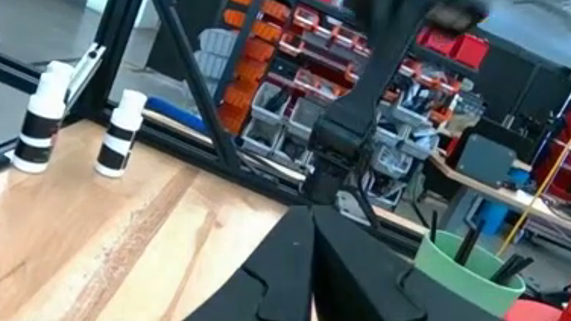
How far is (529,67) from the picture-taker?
4.42 m

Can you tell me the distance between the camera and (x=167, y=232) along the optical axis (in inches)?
19.58

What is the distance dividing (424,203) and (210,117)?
3483mm

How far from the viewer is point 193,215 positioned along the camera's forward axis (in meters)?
0.56

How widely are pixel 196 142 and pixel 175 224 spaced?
0.23 m

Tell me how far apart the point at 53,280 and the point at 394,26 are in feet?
1.12

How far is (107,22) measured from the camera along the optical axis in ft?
2.13

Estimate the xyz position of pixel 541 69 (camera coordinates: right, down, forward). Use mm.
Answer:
(2244, -805, 4410)

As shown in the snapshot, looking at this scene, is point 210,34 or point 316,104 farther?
point 210,34

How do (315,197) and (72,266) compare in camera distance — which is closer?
(72,266)

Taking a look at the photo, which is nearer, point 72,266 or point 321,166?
point 72,266

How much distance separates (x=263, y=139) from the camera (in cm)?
239.3

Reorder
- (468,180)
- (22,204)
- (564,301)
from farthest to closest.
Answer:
(468,180) → (564,301) → (22,204)

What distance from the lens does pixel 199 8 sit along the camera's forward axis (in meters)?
3.57

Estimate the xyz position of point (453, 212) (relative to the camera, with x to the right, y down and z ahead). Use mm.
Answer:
(850, 260, 2567)

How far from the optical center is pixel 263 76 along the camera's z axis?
8.274ft

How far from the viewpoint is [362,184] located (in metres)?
0.73

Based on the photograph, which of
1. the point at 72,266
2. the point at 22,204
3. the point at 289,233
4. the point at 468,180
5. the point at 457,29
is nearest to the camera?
the point at 289,233

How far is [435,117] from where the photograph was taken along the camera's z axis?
224.6cm

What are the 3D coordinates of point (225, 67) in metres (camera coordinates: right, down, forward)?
(-0.318, -0.488, 2.572)

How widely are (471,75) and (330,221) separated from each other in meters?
2.28

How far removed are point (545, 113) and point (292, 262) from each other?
4988 mm

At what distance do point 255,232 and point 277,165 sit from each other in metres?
0.25
